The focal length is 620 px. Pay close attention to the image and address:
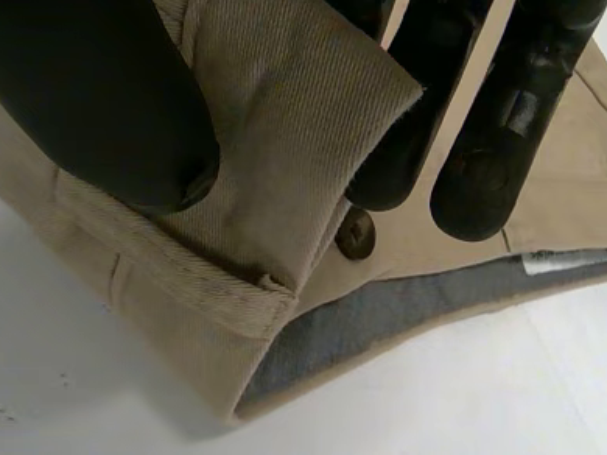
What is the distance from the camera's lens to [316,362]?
19.9 cm

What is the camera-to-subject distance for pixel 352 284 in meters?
0.215

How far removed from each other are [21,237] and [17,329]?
0.025 meters

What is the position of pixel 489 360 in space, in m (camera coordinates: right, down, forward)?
(0.073, 0.052, 0.244)

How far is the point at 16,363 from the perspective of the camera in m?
0.153

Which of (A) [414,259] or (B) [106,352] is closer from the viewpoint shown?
(B) [106,352]

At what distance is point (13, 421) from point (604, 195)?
29.9 cm

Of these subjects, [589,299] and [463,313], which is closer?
[463,313]

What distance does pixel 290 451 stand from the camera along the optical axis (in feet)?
0.602

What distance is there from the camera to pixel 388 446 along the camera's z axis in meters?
0.203

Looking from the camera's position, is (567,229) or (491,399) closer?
(491,399)

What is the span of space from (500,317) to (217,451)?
0.454 ft

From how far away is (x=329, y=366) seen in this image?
0.659ft

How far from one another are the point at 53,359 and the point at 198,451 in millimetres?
47

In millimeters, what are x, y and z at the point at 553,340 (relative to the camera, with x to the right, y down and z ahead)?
(108, 49, 269)

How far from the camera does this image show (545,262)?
0.942 ft

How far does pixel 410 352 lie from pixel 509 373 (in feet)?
0.168

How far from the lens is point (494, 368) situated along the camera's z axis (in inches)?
9.58

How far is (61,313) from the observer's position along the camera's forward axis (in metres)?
0.163

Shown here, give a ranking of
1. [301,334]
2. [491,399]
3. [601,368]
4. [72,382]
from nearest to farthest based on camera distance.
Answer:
1. [72,382]
2. [301,334]
3. [491,399]
4. [601,368]

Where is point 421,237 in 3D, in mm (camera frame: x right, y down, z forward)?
(45, 4, 240)

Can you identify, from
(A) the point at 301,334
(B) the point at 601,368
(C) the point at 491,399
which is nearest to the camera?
(A) the point at 301,334

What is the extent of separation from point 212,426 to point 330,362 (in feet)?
0.152
